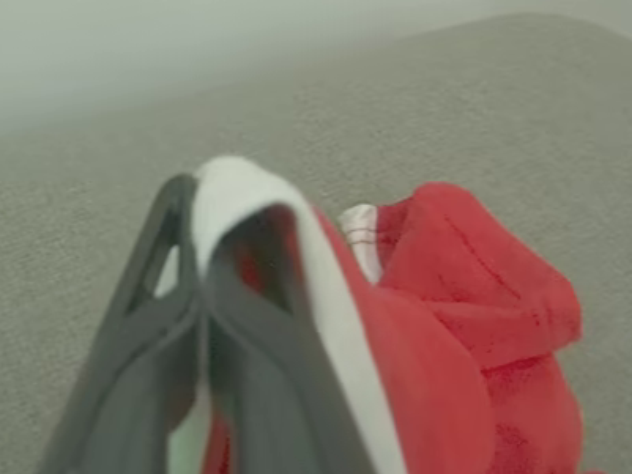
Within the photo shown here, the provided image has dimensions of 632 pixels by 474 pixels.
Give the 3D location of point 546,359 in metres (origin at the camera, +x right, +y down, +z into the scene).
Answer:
(0.083, 0.044, 0.301)

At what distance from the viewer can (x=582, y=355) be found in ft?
1.157

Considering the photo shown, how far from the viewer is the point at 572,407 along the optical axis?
29.8cm

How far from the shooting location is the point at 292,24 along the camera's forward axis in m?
0.638

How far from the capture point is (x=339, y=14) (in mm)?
665

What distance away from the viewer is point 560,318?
30.1 centimetres

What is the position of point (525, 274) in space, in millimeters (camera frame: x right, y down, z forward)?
(79, 14, 313)

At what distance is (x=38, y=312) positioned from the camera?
293 mm

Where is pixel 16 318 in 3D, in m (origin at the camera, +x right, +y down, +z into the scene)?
(-0.117, 0.033, 0.288)

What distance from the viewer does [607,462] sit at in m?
0.318

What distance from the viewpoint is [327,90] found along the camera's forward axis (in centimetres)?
46.7

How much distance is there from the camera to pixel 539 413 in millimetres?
283
